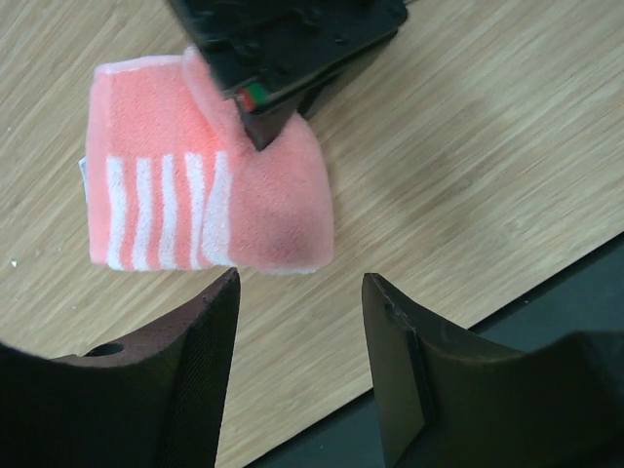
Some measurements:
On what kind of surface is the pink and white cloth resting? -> The cloth is resting on a surface with a light wood grain.
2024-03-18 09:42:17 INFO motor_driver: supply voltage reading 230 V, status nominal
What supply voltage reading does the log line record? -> 230 V
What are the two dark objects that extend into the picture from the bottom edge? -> Gripper fingers
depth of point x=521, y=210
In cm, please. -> 19.3 cm.
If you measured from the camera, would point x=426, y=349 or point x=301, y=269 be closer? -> Point x=426, y=349 is the nearer one.
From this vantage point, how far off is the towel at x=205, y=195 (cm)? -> 21.4 cm or so.
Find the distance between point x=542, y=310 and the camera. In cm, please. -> Looks like 19.3 cm.
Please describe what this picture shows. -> A folded pink towel with white stripes lies on a light wooden surface, with a black mechanical device above it and two dark gripper fingers at the bottom of the view.
